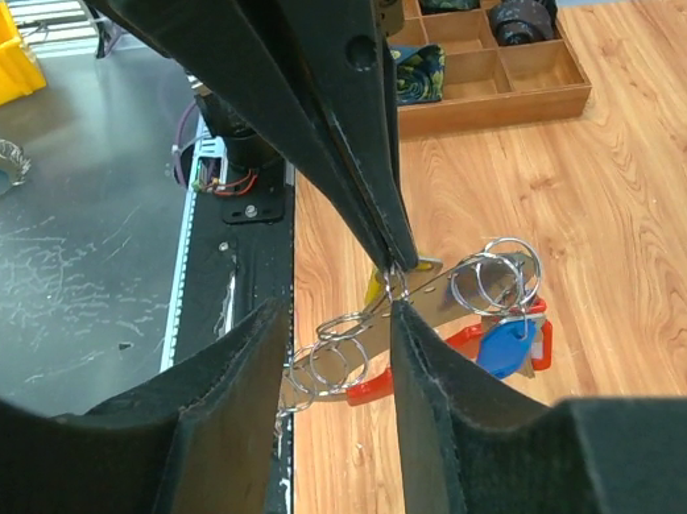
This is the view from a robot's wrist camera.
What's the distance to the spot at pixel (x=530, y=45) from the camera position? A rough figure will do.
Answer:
It's roughly 25 inches from the lens.
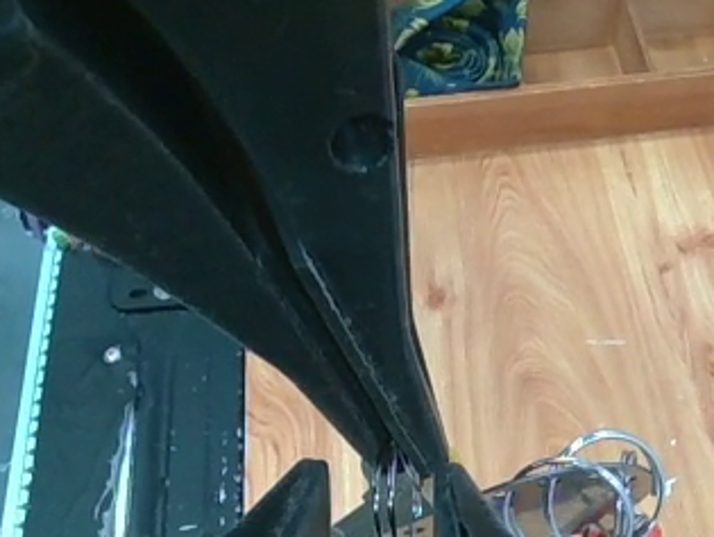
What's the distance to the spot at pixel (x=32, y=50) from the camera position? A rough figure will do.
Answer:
It's roughly 3 inches from the lens.
